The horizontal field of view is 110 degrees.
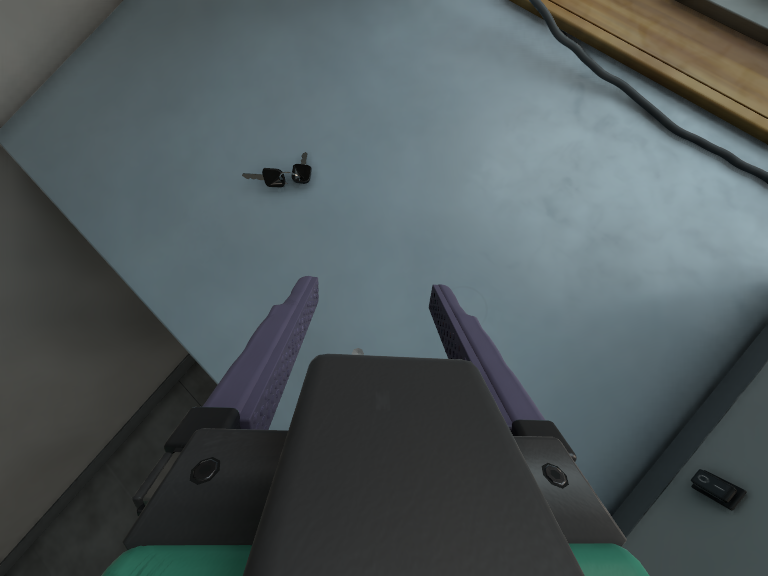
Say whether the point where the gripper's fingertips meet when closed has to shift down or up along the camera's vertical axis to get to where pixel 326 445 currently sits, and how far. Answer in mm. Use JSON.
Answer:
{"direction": "down", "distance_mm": 16}

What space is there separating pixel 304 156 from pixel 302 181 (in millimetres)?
38

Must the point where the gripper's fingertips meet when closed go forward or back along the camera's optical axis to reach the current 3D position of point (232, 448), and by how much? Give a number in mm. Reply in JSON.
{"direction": "back", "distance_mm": 115}

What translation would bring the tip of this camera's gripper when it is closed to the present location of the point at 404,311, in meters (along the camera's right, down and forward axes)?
(0.029, 0.024, 0.143)

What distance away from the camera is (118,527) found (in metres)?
1.224

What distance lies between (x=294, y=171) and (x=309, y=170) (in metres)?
0.018

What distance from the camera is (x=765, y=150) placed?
0.293 m

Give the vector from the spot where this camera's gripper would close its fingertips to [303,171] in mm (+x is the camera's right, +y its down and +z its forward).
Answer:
(-96, -150, 175)

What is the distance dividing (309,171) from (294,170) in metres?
0.018

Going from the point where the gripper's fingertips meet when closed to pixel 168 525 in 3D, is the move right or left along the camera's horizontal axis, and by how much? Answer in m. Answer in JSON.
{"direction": "left", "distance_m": 0.028}

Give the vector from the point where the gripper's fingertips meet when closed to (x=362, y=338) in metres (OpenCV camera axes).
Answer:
(-0.019, 0.055, 0.144)

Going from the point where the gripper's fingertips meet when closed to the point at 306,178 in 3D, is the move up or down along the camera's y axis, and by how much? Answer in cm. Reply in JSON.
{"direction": "up", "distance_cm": 14.0}

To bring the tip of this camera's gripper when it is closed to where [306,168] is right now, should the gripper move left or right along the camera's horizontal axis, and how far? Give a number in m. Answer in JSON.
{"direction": "left", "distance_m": 0.093}

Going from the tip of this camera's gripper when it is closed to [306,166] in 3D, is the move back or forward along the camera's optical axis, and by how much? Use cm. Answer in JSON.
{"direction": "forward", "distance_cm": 17.7}

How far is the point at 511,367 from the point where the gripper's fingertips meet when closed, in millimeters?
205

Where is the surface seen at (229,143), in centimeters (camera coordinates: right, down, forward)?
(-21.0, -19.6, 36.9)

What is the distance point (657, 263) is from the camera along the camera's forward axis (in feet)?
0.950

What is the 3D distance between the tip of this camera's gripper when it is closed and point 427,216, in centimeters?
18.8

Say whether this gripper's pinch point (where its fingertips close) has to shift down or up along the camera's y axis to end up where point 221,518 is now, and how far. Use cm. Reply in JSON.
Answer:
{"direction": "down", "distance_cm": 3.4}

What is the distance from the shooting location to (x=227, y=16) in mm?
400
